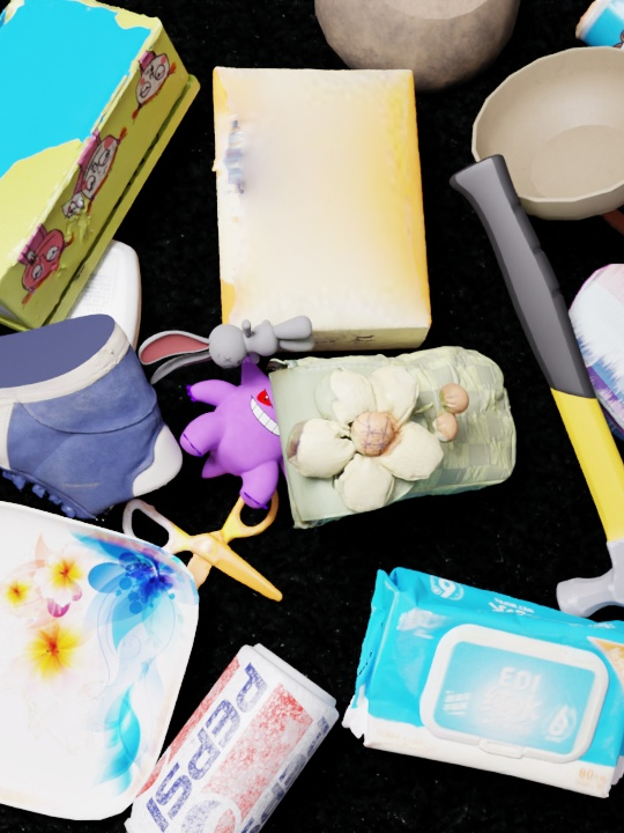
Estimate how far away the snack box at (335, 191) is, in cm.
75.5
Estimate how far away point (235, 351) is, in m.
0.68
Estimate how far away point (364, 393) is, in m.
0.65
